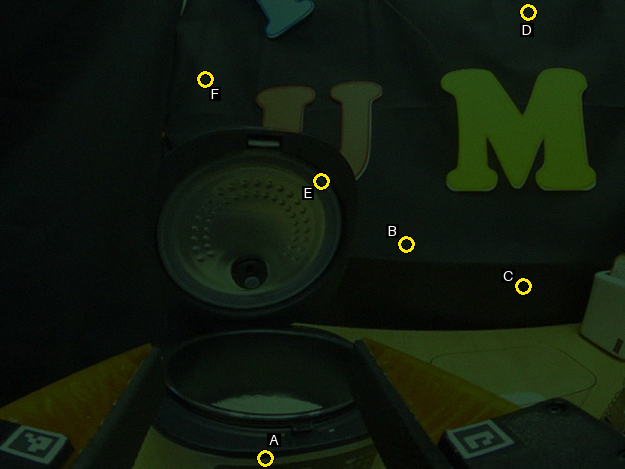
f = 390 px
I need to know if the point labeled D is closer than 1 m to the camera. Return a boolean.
true

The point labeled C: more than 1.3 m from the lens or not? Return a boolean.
false

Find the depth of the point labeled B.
0.761 m

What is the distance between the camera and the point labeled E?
0.349 m

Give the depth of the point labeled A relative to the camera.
0.196 m

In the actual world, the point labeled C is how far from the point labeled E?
0.585 m

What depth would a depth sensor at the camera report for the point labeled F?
0.892 m

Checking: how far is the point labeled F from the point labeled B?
0.696 m

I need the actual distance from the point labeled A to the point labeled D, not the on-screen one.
0.944 m

